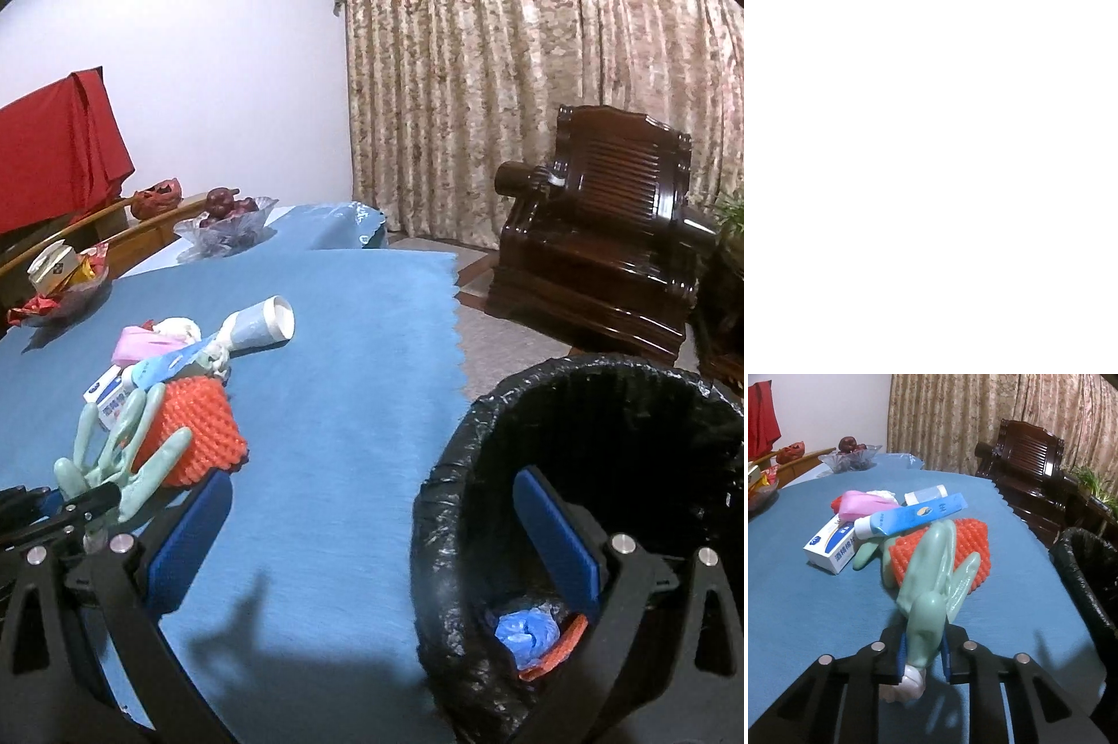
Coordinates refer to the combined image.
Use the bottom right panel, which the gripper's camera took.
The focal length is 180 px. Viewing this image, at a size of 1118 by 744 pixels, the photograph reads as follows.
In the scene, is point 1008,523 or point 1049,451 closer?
point 1008,523

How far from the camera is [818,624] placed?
0.143 m

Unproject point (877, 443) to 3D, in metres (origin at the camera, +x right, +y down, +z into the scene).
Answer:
(-0.744, -1.621, 1.945)

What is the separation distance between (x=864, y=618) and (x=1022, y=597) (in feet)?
0.615

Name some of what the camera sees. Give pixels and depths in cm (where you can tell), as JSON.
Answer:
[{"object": "blue tablecloth", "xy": [767, 596]}, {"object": "white box", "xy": [832, 548], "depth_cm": 18.4}, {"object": "blue tube", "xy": [914, 516], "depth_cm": 19.9}, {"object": "pale green rubber glove", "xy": [934, 579], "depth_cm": 11.4}]

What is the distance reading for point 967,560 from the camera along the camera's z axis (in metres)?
0.164

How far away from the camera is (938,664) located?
0.133 m

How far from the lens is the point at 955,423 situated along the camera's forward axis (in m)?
1.648

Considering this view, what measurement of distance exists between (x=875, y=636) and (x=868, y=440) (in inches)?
95.81

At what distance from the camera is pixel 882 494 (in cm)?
25.0

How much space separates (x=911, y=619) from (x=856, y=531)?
0.151 metres

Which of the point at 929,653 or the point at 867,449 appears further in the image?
the point at 867,449

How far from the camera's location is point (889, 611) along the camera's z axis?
0.168 metres

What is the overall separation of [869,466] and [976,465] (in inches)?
66.46

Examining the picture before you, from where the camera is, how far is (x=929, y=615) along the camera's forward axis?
81 millimetres

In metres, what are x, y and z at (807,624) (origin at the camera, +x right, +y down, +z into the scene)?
(-0.132, 0.069, 0.140)

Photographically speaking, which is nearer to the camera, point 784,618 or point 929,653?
point 929,653

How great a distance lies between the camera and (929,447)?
1.955 m
